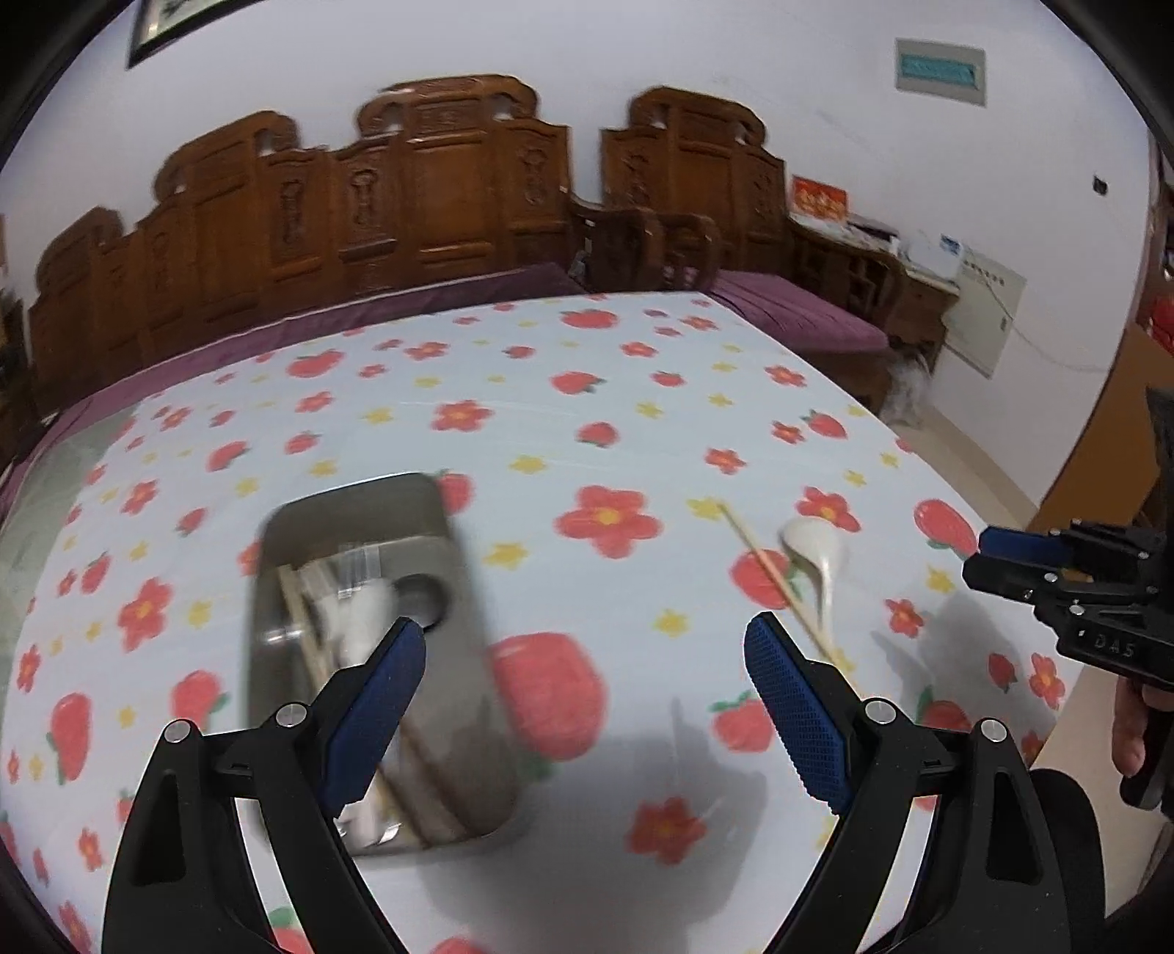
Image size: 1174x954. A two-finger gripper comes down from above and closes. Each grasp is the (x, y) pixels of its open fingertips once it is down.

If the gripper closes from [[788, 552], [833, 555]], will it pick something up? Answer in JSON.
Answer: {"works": false, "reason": "too_narrow"}

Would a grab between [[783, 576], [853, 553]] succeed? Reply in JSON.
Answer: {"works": true}

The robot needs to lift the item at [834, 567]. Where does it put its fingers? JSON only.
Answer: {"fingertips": [[787, 574], [850, 555]]}

